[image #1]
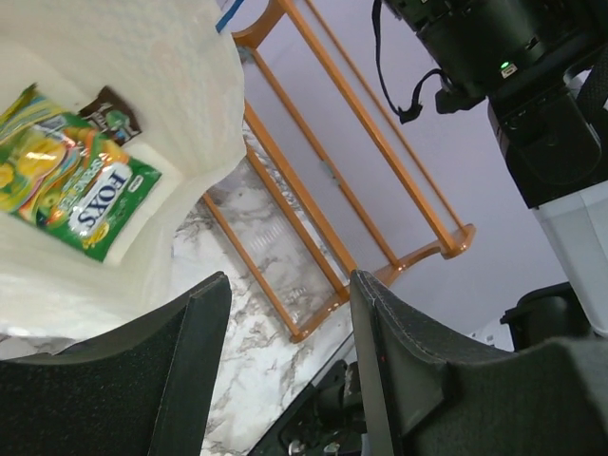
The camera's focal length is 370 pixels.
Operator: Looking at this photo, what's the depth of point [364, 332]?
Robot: 11.5 centimetres
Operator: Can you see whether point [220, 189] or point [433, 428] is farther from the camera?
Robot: point [220, 189]
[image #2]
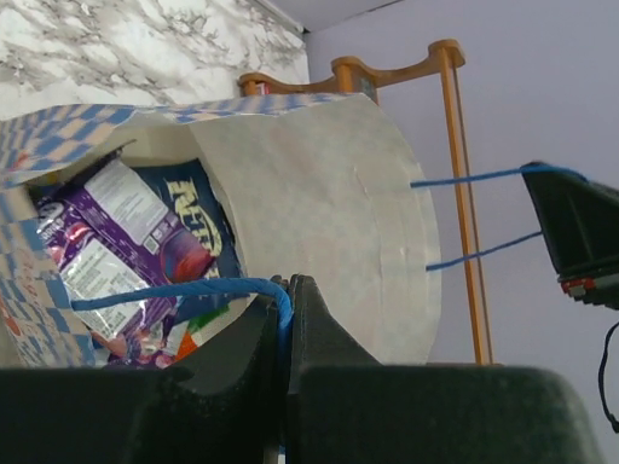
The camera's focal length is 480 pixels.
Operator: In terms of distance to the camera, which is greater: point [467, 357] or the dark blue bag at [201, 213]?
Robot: point [467, 357]
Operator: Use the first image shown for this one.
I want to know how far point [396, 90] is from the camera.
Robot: 68.7 centimetres
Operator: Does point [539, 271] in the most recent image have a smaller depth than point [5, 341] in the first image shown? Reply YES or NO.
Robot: NO
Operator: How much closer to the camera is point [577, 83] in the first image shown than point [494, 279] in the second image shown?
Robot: 62.0 centimetres
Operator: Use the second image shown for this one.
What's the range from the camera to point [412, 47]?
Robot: 88.8 centimetres
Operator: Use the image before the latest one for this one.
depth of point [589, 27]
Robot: 17.7 centimetres
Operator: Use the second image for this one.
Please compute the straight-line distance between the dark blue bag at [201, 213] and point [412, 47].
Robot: 62.3 centimetres
